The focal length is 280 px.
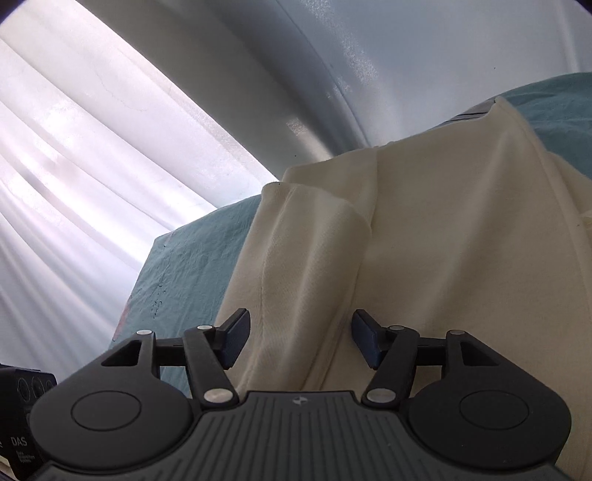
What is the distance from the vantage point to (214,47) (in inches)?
10.40

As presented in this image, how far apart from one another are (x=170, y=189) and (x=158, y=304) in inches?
10.65

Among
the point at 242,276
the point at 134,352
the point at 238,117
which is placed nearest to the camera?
the point at 134,352

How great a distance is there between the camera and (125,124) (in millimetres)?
420

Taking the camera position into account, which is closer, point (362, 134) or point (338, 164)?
point (338, 164)

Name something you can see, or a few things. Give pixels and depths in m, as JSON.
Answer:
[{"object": "teal sheet", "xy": [192, 252], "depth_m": 0.482}]

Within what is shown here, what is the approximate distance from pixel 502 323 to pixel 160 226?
0.815m

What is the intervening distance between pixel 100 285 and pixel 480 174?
3.255ft

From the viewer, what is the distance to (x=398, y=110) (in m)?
0.329

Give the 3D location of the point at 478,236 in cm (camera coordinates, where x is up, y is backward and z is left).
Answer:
(0.8, -15.1, -11.5)

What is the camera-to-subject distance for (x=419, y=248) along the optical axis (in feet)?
0.590

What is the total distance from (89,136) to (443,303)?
2.346 ft

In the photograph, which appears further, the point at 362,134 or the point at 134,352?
the point at 362,134

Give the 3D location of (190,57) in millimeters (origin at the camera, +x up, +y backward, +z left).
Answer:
(244, -268, 140)

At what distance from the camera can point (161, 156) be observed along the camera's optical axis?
1.622 feet

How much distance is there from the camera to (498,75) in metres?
0.231

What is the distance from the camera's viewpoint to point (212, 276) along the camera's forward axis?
38.8 cm

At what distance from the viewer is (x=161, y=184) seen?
22.71 inches
